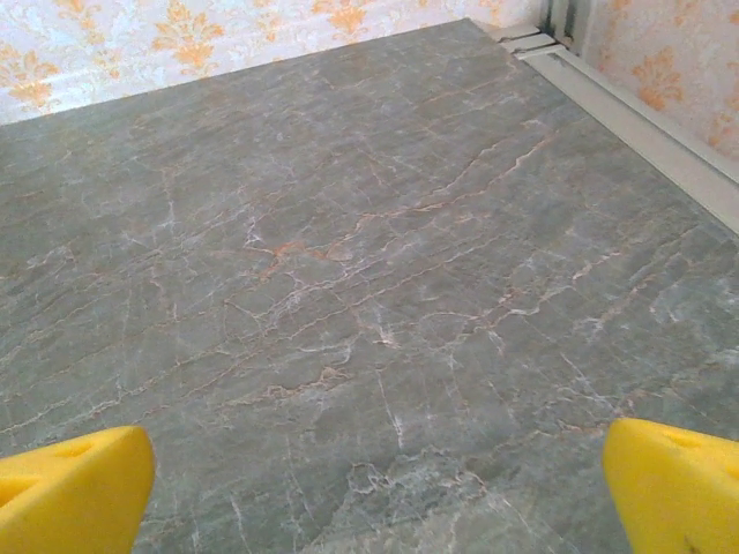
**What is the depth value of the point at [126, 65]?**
39.6 centimetres

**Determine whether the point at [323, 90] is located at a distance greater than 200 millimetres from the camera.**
yes

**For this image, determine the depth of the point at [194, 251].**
25.0 centimetres

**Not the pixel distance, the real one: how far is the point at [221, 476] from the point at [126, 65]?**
38.4 centimetres

